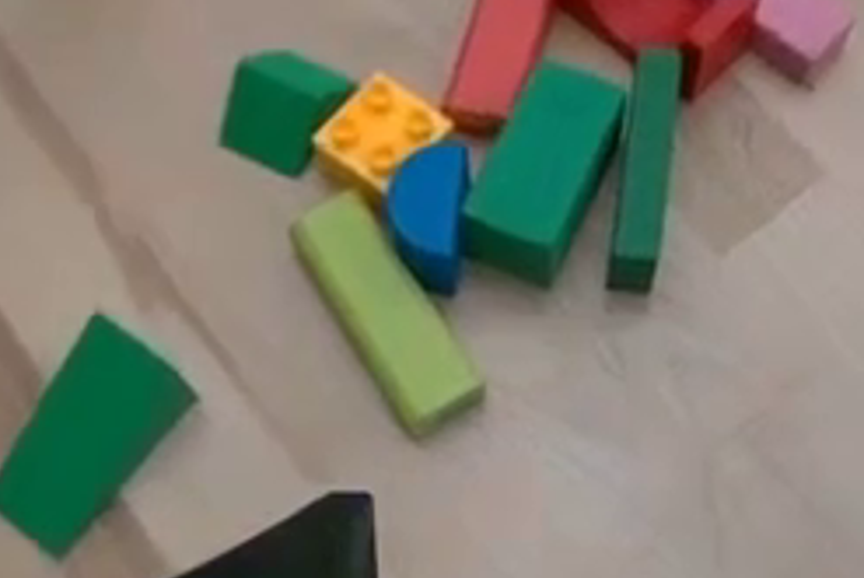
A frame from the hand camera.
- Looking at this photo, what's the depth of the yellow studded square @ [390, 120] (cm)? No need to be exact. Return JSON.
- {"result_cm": 35}
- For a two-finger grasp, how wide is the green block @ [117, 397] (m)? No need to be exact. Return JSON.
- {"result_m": 0.03}
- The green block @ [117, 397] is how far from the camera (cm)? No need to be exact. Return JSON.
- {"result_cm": 32}
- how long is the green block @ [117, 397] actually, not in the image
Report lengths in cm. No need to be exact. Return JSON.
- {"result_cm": 6}
